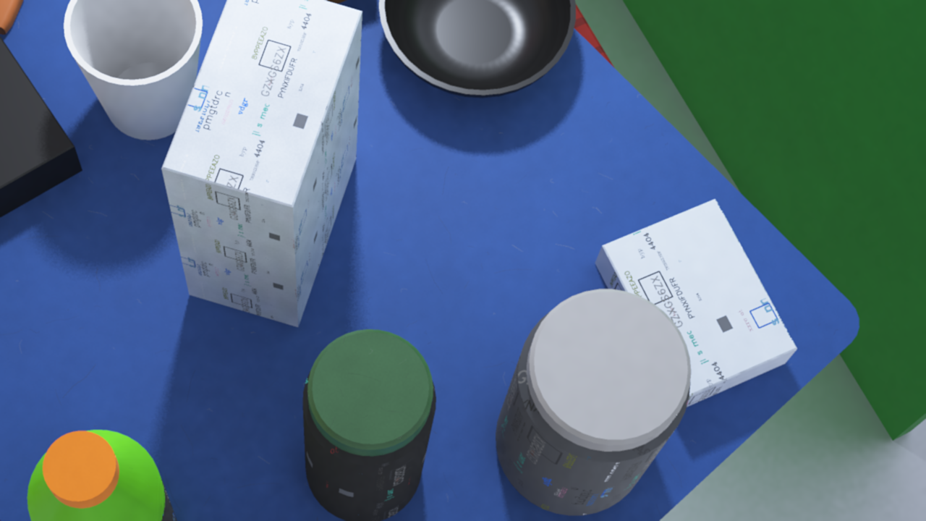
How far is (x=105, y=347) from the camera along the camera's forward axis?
908 mm

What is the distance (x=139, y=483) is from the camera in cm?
74.9

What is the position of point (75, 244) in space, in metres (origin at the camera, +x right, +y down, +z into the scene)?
(-0.209, -0.008, 0.927)

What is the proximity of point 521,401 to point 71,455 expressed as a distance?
20.5 cm

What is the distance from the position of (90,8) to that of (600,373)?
33.6 cm

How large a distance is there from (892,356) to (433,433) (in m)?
0.75

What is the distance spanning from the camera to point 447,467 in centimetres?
89.9

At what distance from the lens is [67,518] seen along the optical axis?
0.73m

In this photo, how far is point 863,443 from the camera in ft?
5.27

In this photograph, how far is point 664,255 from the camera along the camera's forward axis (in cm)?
92.1

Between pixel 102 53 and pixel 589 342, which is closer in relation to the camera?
pixel 589 342

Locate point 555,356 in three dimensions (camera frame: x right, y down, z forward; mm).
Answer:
(42, 43, 779)

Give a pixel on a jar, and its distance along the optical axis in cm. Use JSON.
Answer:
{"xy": [367, 424], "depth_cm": 75.1}

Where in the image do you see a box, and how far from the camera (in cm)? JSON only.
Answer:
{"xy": [702, 296], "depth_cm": 91.4}

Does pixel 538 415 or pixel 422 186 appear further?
pixel 422 186

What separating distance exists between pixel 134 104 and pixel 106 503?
0.812 feet

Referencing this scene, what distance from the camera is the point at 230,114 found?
0.78 metres

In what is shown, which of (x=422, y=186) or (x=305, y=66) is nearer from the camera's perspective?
(x=305, y=66)

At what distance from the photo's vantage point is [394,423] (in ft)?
2.47
